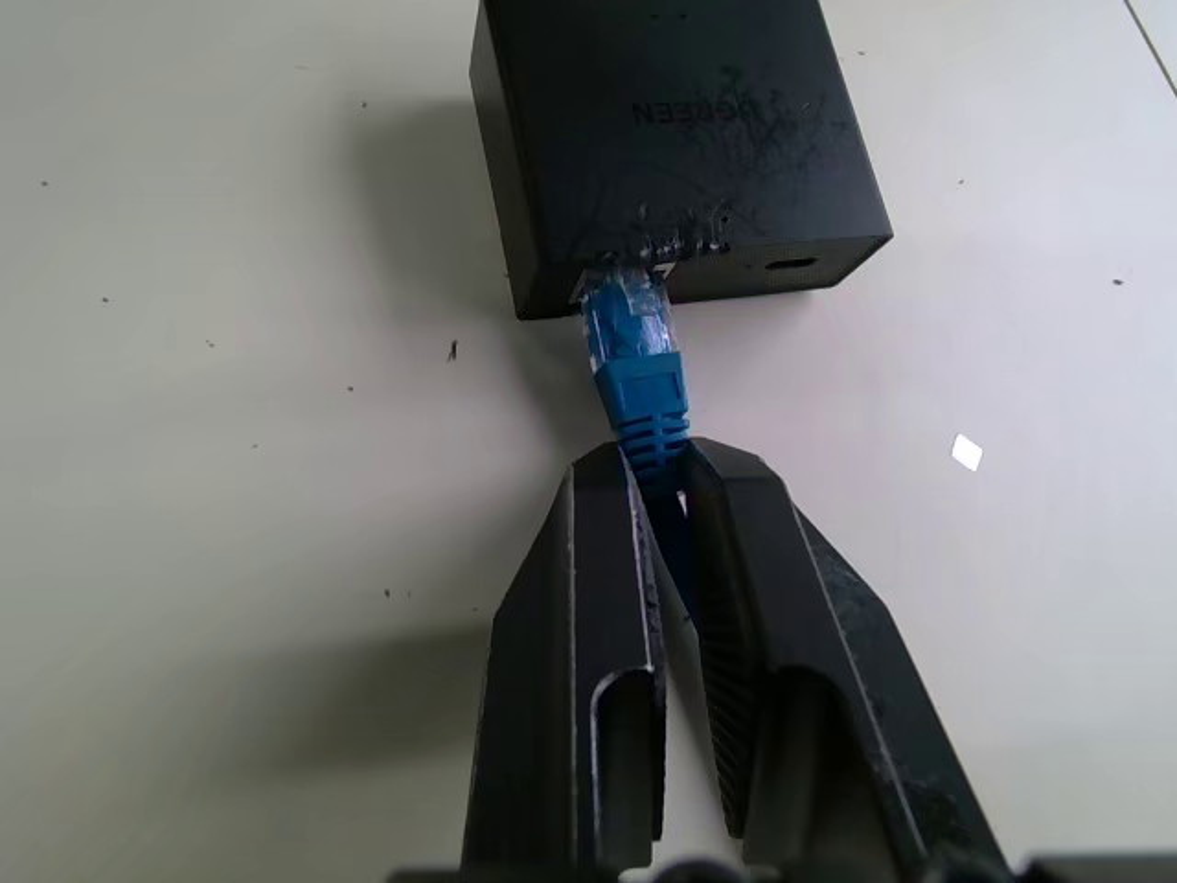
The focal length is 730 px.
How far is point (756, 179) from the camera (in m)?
0.099
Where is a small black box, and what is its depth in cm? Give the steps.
Location: (681, 133)
Endpoints: (487, 161), (855, 122)
Apparent size = √((855 − 487)² + (161 − 122)²) = 370 px
Physical size ≈ 5.4 cm
Distance = focal length × physical size / apparent size = 730 × 5.4 / 370 = 10.7 cm
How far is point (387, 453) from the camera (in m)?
0.100
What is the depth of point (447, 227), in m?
0.111
